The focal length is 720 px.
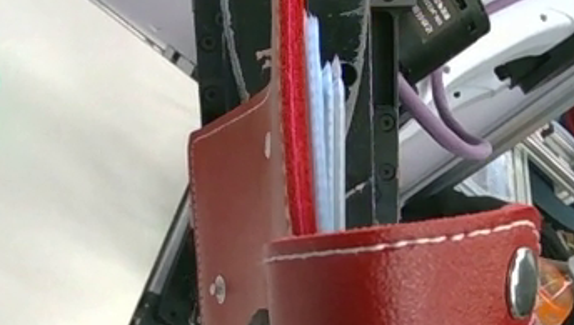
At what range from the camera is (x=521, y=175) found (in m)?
1.342

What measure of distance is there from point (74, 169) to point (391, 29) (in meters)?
0.463

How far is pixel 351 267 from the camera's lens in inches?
3.40

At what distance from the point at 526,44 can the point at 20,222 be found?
0.418m

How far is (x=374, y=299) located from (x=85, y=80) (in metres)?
0.700

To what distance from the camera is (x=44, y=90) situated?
27.63 inches

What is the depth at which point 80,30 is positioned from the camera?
0.781 meters

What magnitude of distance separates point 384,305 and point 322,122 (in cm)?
4.7

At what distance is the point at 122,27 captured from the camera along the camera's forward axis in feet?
2.731

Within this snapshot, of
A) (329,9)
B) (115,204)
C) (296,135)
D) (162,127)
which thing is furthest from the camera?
(162,127)

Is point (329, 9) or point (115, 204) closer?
point (329, 9)

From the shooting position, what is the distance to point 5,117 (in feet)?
2.145

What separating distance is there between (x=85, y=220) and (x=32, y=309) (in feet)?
0.340

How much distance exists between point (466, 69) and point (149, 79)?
45.5cm

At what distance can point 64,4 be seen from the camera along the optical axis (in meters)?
0.790

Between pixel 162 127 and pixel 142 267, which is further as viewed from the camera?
pixel 162 127

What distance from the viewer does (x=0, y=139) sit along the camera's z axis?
0.638 m

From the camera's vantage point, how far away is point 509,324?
0.090 meters

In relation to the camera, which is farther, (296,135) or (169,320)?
(169,320)

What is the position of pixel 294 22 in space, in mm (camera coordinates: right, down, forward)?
(1, -24, 129)

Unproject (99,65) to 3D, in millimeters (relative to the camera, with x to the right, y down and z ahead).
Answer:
(-194, -99, 771)

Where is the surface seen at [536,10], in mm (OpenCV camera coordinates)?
(164, -99, 476)

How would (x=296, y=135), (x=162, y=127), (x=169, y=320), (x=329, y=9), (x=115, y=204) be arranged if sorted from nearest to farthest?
(x=296, y=135), (x=329, y=9), (x=169, y=320), (x=115, y=204), (x=162, y=127)
